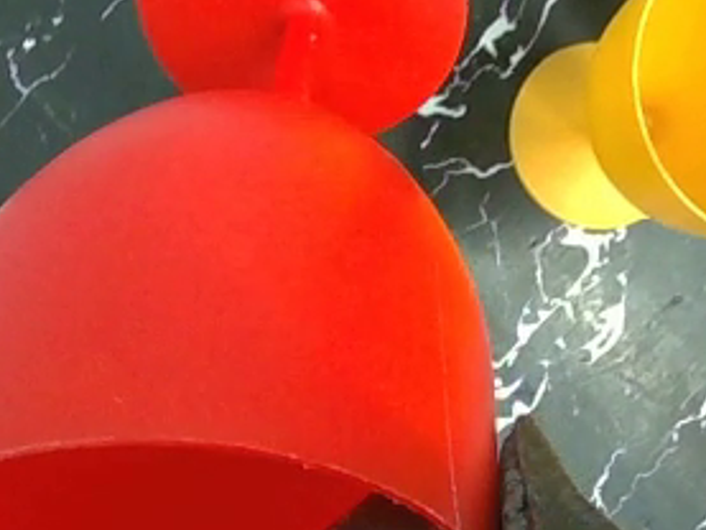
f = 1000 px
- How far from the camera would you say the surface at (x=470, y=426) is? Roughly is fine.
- 12 centimetres
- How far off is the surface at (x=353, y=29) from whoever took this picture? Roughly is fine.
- 21 centimetres
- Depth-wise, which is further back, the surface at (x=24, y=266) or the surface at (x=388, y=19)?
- The surface at (x=388, y=19)
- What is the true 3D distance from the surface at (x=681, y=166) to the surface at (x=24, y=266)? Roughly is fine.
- 25 centimetres
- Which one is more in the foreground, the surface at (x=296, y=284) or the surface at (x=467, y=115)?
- The surface at (x=296, y=284)
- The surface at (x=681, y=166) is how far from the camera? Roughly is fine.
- 32 centimetres
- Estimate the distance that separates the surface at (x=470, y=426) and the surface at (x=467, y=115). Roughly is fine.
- 29 centimetres
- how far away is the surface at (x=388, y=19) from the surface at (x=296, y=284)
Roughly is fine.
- 11 centimetres
